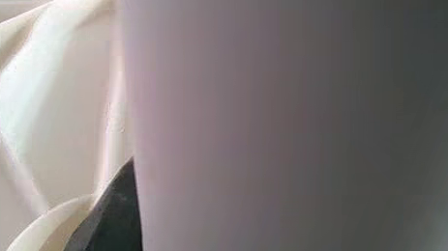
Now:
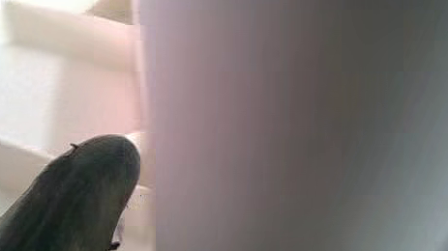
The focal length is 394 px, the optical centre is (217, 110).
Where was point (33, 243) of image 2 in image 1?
out of view
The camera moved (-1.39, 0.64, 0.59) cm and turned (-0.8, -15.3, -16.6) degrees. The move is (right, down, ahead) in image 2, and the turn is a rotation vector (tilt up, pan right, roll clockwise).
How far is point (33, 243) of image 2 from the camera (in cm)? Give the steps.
In image 1: out of view, so can't triangulate
Depth by eye ~ 5.8 cm
